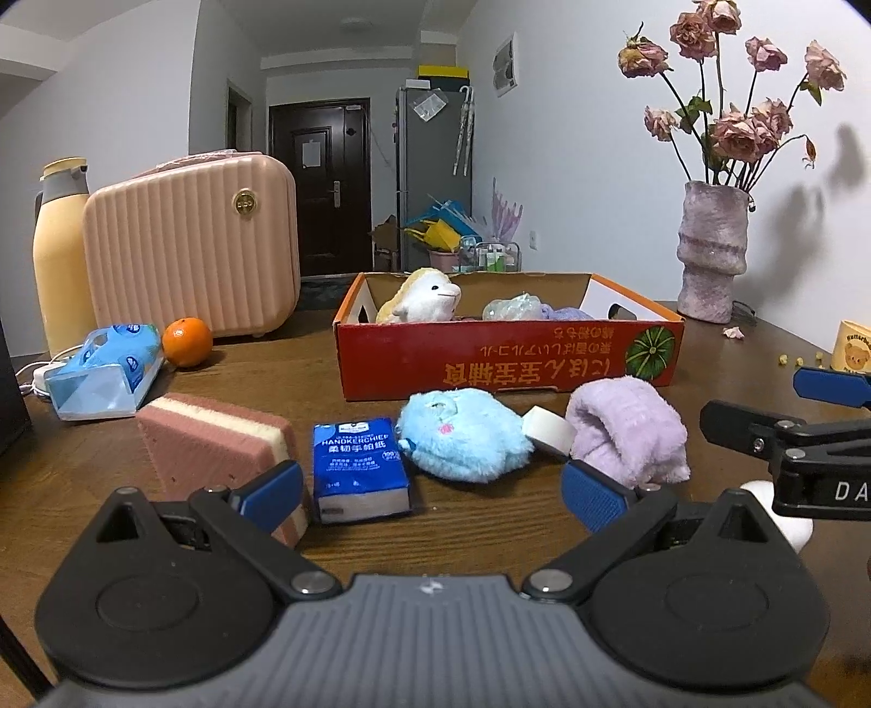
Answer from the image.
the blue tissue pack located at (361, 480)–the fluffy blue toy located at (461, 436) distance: 64 millimeters
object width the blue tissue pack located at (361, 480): 51 millimeters
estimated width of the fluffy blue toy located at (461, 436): 78 millimeters
